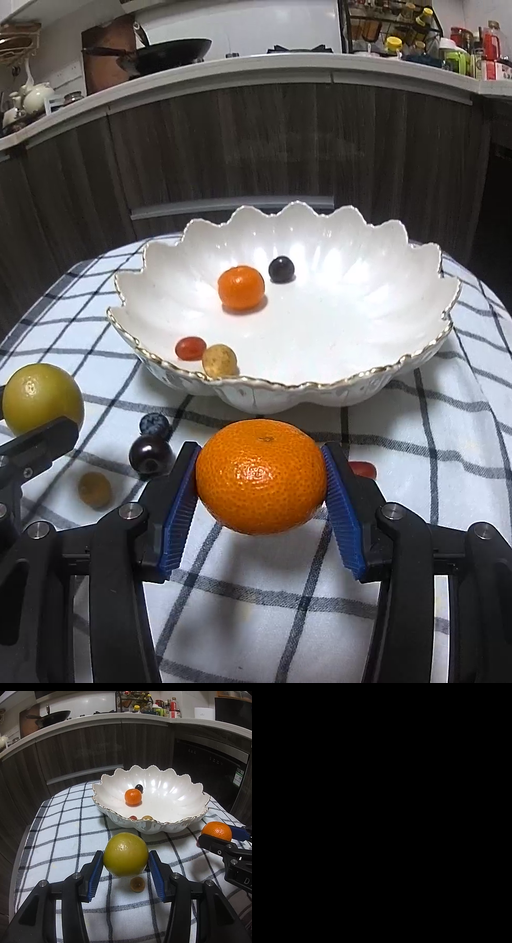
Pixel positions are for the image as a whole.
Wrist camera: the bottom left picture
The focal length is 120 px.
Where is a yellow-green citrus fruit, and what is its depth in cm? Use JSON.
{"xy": [125, 855], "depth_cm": 9.8}
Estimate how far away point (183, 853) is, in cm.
20.0
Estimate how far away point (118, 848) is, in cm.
10.1
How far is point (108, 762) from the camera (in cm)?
74.5
